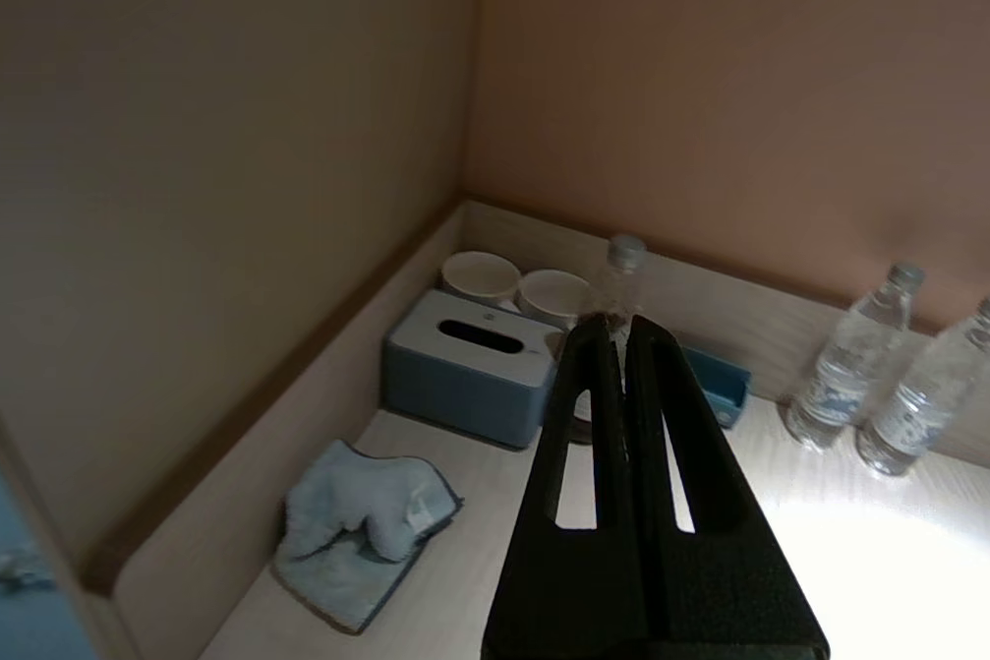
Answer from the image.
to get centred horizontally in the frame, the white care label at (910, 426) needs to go left.
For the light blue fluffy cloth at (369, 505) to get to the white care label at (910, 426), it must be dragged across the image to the right.
